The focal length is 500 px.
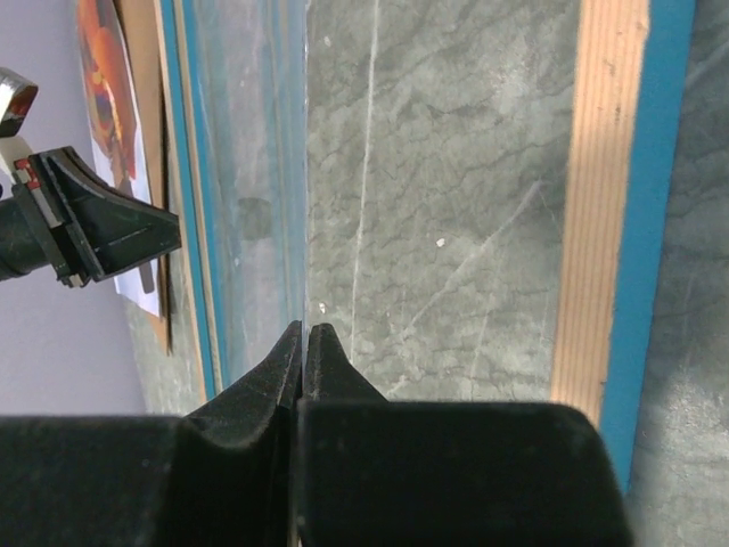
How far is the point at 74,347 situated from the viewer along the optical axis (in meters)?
0.738

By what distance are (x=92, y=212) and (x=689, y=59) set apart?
1.161ft

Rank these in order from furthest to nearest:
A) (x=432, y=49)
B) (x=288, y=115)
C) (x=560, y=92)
(x=288, y=115)
(x=432, y=49)
(x=560, y=92)

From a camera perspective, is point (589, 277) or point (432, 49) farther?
point (432, 49)

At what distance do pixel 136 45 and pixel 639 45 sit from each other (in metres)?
0.455

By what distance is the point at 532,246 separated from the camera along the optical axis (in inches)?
6.19

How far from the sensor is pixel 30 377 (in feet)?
2.305

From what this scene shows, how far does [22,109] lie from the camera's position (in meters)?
0.330

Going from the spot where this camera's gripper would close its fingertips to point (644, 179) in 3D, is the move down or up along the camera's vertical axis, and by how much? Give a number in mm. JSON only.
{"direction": "up", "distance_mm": 41}

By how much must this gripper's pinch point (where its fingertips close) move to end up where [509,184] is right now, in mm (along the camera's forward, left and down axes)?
(11, -61, -46)

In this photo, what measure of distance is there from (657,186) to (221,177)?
28.6 centimetres

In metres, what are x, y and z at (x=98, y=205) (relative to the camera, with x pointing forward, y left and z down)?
(0.345, 0.193, -0.049)

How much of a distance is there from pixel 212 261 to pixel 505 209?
0.280 m

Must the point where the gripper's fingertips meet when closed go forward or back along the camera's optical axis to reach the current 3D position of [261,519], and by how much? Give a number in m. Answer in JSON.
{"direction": "back", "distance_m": 0.091}

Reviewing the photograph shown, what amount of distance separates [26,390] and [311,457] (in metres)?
0.851

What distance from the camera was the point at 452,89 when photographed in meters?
0.170

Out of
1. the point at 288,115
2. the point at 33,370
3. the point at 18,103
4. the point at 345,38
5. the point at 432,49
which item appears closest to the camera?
the point at 432,49

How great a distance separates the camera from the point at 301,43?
9.35 inches

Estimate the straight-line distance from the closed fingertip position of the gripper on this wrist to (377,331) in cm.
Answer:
8.5

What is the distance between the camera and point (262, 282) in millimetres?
323

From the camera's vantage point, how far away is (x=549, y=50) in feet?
0.464

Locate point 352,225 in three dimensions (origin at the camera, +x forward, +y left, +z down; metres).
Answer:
(0.231, 0.006, -0.023)

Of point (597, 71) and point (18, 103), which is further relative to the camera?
point (18, 103)

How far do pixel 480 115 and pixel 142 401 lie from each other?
79.6 centimetres

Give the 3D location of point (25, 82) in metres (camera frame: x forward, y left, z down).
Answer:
(0.322, 0.233, -0.131)

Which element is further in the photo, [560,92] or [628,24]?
[560,92]

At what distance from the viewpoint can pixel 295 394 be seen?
9.4cm
